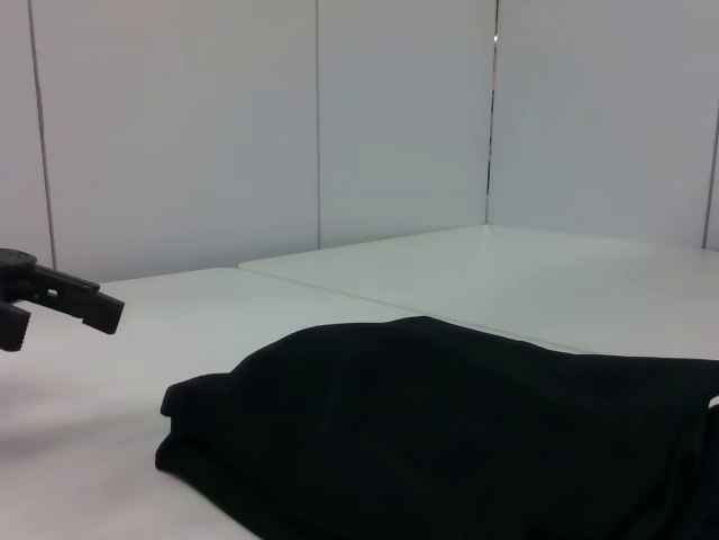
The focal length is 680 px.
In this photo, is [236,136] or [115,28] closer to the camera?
[115,28]

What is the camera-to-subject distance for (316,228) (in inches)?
42.40

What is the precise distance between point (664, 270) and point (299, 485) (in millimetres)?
705

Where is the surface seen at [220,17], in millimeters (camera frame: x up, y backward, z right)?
(340, -918, -194)

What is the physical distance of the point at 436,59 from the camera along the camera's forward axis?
1.182 metres

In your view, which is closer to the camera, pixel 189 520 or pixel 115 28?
pixel 189 520

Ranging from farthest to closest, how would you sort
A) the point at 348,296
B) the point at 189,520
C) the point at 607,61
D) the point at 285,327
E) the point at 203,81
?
the point at 607,61
the point at 203,81
the point at 348,296
the point at 285,327
the point at 189,520

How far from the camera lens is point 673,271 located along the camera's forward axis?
885 mm

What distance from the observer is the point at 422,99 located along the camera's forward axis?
117.6 cm

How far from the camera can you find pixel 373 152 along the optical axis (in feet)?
3.693

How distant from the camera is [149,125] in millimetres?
881

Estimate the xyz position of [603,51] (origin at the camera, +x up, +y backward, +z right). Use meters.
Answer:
(0.357, -1.113, 0.385)

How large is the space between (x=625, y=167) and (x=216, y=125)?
0.650m

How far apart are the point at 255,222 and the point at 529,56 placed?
1.924 feet

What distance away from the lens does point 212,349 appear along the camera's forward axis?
571mm

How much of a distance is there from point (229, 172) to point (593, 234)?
0.624 m

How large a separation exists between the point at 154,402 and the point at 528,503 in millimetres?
254

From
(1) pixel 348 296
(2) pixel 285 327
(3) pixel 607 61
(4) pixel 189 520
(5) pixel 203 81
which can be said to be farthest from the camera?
(3) pixel 607 61

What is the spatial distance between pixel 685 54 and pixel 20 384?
980 mm

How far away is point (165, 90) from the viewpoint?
2.910 feet

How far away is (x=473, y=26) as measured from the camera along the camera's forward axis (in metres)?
1.226

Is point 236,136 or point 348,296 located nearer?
point 348,296

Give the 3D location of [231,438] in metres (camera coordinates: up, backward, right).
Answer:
(-0.092, -0.379, -0.074)
